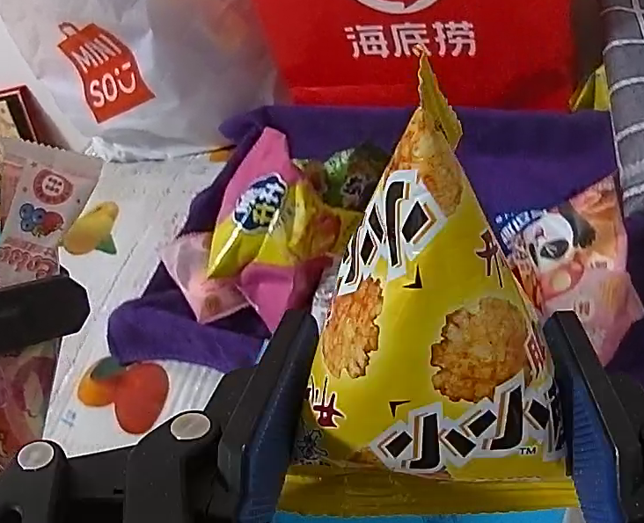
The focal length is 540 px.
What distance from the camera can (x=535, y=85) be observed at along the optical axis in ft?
1.116

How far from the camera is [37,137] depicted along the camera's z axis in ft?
2.660

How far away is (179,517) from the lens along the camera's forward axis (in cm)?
6.6

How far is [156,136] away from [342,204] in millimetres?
233

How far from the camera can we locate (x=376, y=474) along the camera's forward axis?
9.6 centimetres

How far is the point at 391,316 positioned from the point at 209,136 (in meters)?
0.418

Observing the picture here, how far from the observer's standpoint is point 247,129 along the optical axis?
43.1 centimetres

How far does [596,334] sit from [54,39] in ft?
1.562

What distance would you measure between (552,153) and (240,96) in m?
0.259

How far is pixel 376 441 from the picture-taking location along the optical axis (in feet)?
0.290

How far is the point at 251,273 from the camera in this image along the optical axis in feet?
1.051

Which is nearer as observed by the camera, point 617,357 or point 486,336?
point 486,336

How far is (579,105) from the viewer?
343 millimetres

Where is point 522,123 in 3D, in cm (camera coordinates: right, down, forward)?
(13.7, -9.4, 34.6)

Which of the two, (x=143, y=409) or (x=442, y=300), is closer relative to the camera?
(x=442, y=300)

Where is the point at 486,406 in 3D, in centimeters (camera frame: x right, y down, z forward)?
(2.6, 2.4, 8.4)

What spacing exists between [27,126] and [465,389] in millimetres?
905

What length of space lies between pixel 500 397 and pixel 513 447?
11 mm

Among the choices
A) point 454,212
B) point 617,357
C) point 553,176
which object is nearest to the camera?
point 454,212

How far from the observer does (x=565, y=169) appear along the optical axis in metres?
0.333

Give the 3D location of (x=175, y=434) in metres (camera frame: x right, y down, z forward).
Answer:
(-0.024, 0.028, 0.082)

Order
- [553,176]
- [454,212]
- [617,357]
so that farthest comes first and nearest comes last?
[553,176]
[617,357]
[454,212]
